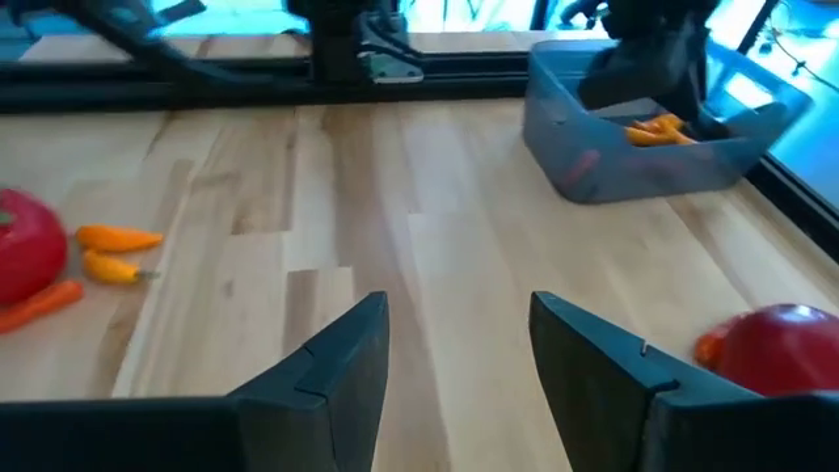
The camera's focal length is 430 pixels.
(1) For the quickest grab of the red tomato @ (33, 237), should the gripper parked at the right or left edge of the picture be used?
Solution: Left.
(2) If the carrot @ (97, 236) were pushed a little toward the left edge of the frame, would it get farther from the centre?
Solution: Yes.
